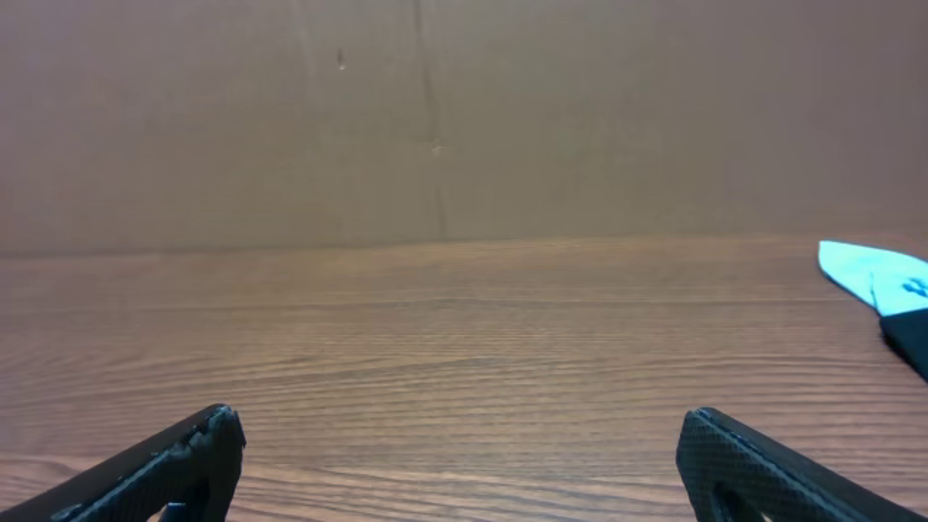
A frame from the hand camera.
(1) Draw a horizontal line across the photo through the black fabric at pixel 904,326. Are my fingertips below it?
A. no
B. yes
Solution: B
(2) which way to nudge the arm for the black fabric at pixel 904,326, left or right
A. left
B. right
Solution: B
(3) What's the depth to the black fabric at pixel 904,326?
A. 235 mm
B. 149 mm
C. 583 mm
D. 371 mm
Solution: D
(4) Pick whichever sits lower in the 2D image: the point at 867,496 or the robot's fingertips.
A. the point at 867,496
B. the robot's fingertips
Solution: A
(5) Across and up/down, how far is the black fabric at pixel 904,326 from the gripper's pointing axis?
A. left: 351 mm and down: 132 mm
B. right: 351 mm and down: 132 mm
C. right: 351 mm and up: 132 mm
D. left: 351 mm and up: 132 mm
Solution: B
